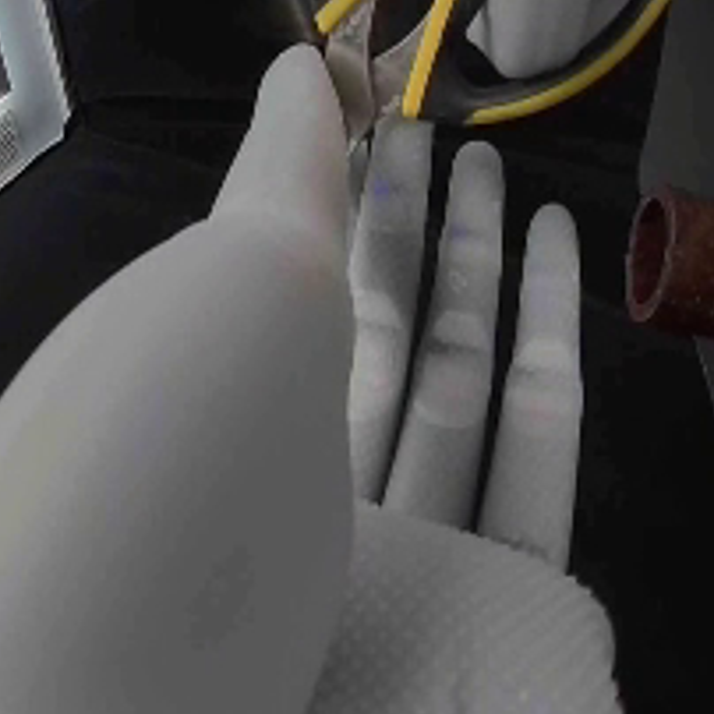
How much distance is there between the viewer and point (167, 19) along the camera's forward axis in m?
1.150

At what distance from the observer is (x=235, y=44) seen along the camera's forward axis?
3.778 ft

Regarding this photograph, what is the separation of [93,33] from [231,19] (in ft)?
1.789

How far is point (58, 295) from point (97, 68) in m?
0.809

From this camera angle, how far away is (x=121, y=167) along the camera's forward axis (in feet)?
4.070

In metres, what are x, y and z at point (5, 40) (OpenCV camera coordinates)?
(-1.083, -0.799, 1.068)

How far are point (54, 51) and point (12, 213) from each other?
1.777 feet

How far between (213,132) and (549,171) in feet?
2.975

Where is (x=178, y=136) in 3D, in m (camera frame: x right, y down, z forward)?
(-0.525, -0.535, 1.296)

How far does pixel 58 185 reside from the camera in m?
1.190

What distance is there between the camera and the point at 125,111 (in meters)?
1.362

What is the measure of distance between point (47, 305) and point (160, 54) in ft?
2.440

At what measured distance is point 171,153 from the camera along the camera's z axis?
4.214 ft

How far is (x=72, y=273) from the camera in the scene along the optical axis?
95.7 cm

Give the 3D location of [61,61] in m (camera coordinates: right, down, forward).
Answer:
(-0.996, -0.821, 1.285)

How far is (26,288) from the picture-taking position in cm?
92.3

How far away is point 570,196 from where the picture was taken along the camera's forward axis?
3.307ft
